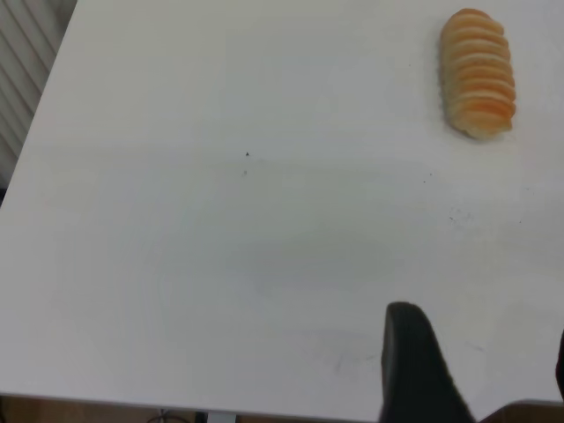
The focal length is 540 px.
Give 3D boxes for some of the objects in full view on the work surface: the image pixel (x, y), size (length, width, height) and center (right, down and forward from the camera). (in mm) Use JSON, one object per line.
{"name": "brown bread roll", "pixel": [478, 91], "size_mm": [139, 59, 40], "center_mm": [187, -132, 527]}

